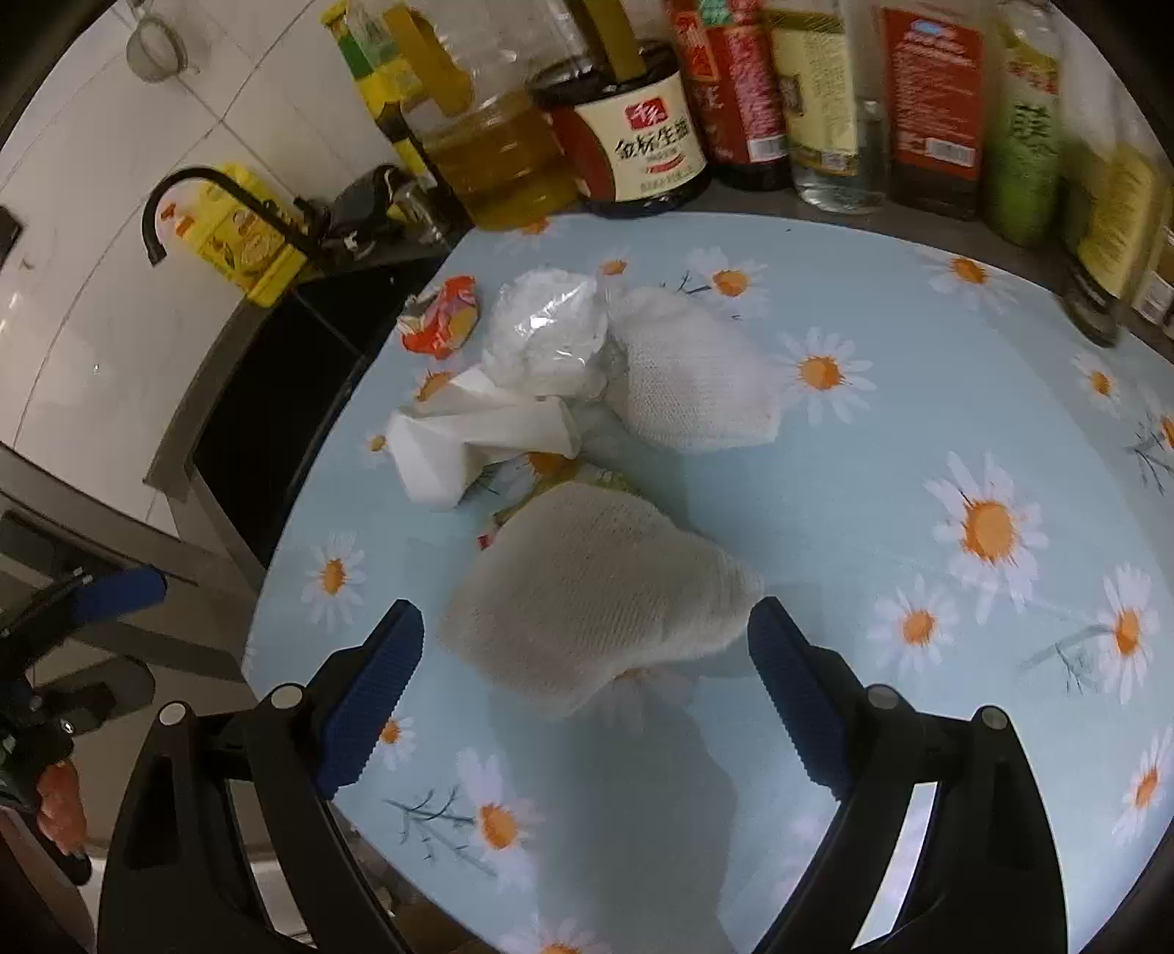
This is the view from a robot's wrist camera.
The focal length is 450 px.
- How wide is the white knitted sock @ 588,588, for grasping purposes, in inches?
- About 2.7 in.
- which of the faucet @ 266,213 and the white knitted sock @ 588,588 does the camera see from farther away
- The faucet.
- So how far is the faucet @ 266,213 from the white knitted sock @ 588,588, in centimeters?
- About 64.4 cm.
